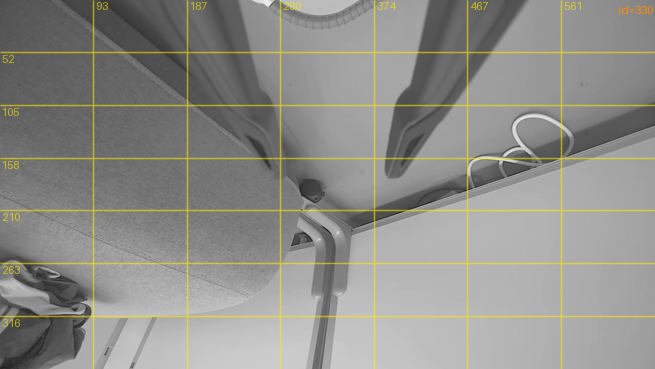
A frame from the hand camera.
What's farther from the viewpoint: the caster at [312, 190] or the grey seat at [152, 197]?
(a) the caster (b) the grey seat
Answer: (a) the caster
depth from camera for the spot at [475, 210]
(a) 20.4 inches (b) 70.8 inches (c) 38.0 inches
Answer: (a) 20.4 inches
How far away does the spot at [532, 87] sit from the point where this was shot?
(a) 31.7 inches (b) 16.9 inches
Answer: (b) 16.9 inches
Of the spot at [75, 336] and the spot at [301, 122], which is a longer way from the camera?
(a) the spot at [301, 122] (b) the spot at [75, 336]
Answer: (a) the spot at [301, 122]
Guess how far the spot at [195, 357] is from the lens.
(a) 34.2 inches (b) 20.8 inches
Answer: (a) 34.2 inches
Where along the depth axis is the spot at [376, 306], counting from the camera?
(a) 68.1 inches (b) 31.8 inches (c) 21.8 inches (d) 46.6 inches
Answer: (c) 21.8 inches
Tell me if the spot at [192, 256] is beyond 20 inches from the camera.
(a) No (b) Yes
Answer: (a) No
